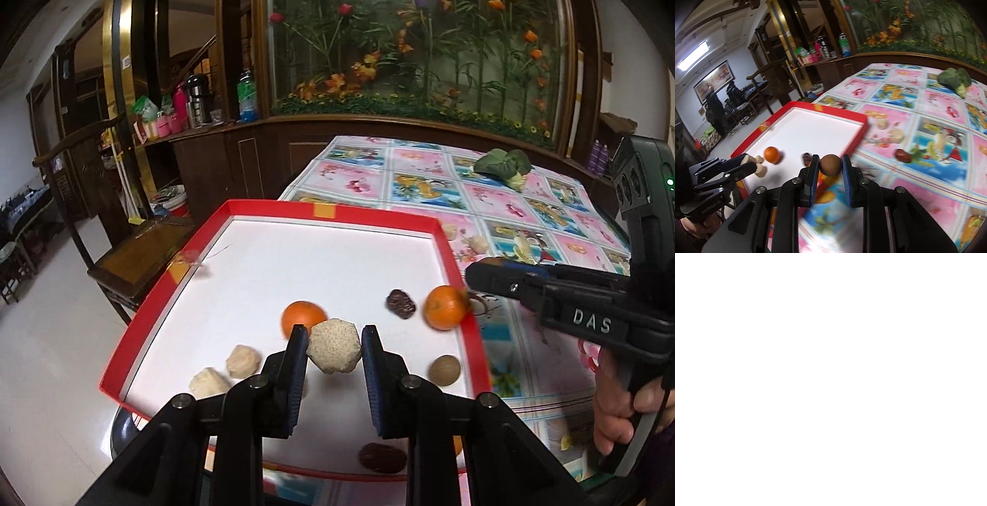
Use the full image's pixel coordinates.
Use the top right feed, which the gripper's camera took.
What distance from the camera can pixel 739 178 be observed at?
0.388 ft

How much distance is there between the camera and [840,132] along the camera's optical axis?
0.778ft

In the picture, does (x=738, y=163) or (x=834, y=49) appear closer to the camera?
(x=738, y=163)

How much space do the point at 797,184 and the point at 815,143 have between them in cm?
16.1

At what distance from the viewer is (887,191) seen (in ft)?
0.223

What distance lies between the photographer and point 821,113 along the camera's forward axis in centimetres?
29.9

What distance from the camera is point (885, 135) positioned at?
20.3 cm

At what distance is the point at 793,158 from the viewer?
0.217 m

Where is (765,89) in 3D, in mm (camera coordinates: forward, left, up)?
(3186, 1989, 1219)

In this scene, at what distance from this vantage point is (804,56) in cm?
163.0

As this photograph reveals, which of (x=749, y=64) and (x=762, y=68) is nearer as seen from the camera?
(x=762, y=68)

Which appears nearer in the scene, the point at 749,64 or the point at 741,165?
the point at 741,165

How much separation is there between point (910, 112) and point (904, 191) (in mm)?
218

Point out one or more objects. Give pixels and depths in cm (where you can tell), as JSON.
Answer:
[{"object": "table", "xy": [934, 187]}, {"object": "brown round fruit", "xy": [830, 165], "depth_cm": 10.8}]

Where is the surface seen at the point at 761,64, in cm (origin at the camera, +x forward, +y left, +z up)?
(356.8, 262.1, 245.1)

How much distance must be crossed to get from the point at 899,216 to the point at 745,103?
3.619 metres

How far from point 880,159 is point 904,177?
49 mm

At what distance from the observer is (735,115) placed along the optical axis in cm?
280.2
